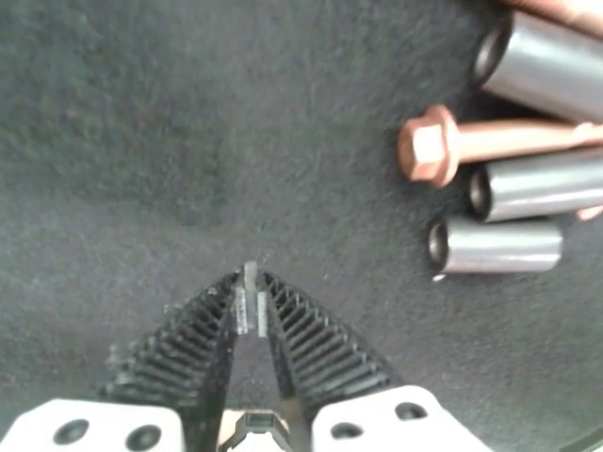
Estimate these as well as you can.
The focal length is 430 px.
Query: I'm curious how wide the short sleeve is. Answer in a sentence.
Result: The short sleeve is approximately 0.014 metres in width.
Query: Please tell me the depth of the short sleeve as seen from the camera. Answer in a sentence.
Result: From the lens, the short sleeve is about 0.120 metres away.
